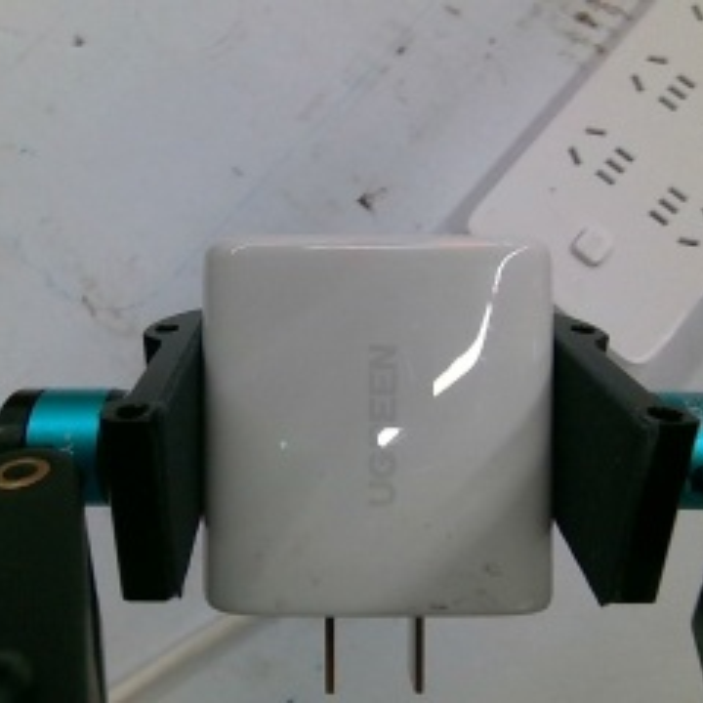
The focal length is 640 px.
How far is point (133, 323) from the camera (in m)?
0.268
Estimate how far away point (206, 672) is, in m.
0.241
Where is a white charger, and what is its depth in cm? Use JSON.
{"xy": [376, 338], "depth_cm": 9.0}
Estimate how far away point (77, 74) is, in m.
0.292
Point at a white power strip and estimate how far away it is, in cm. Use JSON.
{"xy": [645, 186], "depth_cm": 24.4}
